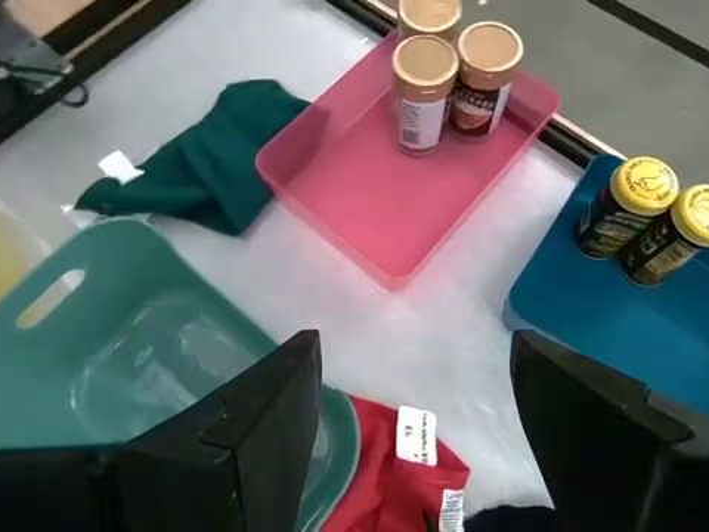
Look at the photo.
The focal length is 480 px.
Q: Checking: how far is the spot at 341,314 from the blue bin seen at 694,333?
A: Roughly 33.6 cm
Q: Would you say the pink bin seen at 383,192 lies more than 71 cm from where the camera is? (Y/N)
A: N
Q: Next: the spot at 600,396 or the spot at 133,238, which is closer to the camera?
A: The spot at 600,396
